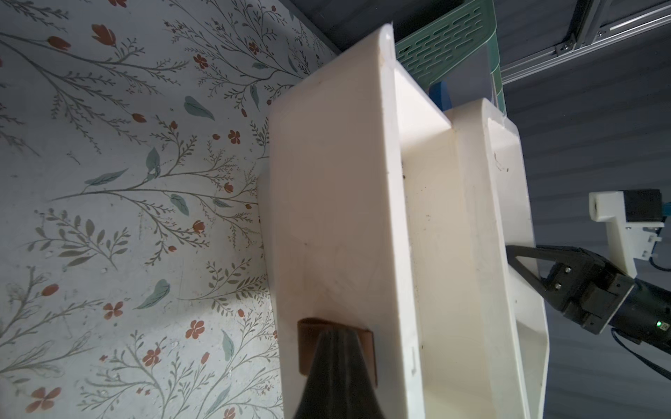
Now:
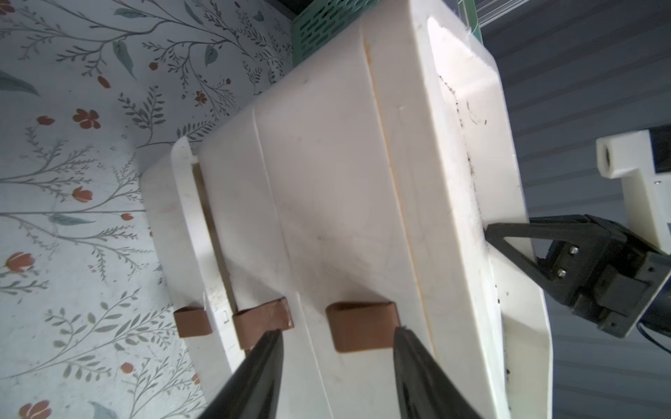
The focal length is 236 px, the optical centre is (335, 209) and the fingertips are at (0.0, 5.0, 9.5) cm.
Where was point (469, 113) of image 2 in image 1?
[495, 162]
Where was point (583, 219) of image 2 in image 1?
[577, 249]
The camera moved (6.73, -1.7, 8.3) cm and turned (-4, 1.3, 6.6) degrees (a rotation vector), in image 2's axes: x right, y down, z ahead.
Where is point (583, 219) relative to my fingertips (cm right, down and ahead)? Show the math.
Same point in image 1: (577, 249)
Lens distortion: small
With the camera's turn undone = (577, 249) rotated by (4, -1.3, -6.6) degrees = (567, 205)
Disparity in x = 567 - 583 = -16 px
Pixels from centre = 567 - 335 = 232 px
Depth = (focal length * move right - pixels from centre * move ahead) / disparity = (236 * 6.73 - 232 * 8.3) / (-16) = (1588.28 - 1925.6) / (-16) = -337.32 / (-16) = 21.1 cm
Right of the camera ~ 22.4 cm
Down from the camera ~ 0.8 cm
Offset = (right, down, depth) - fingertips = (22.4, 0.8, 21.1) - (0.0, 5.0, 9.5) = (22.4, -4.2, 11.6) cm
If I closed now, would that point be between the fingertips? no
